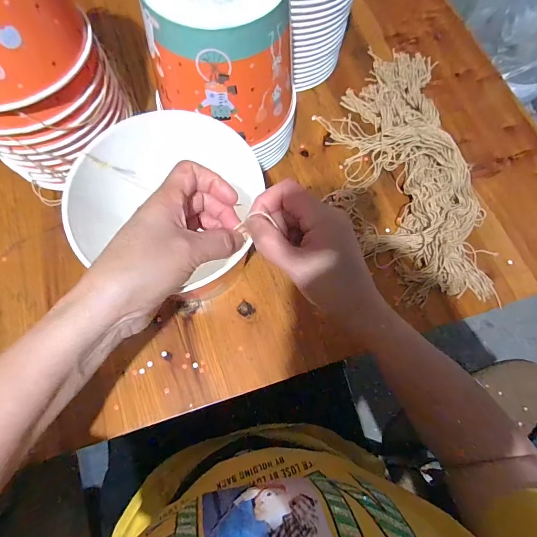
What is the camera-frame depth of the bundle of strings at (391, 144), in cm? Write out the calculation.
Edge pixels: (369, 51), (455, 296)
Real size parallel to the image plane ~ 34.2 cm
Size in pixels = sqrt((455 - 369)**2 + (296 - 51)**2) = 260 px
Focal length ~ 340 px
Distance from the camera = focal length * real size / size in pixels = 340 * 34.2 / 260 = 44.7 cm
